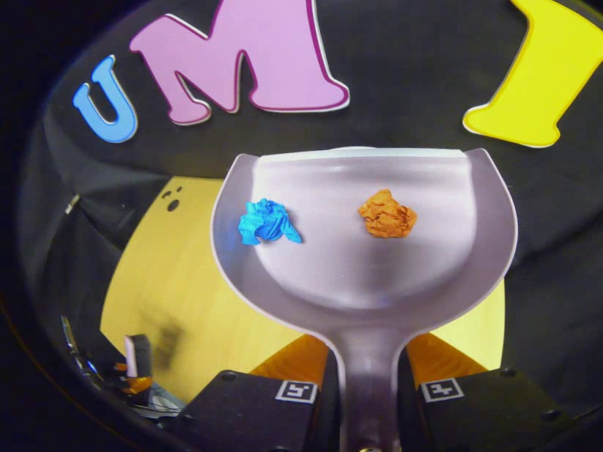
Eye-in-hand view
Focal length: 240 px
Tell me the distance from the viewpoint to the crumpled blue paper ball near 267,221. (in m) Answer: Approximately 0.178 metres.
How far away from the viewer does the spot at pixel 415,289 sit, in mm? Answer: Approximately 133 millimetres.
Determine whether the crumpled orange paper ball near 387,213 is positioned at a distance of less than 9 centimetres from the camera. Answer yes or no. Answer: No.
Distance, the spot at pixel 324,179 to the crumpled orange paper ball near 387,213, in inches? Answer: Approximately 2.3 inches.
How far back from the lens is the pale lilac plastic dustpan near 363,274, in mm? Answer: Approximately 149 millimetres.
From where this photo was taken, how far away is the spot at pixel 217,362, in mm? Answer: Approximately 360 millimetres.
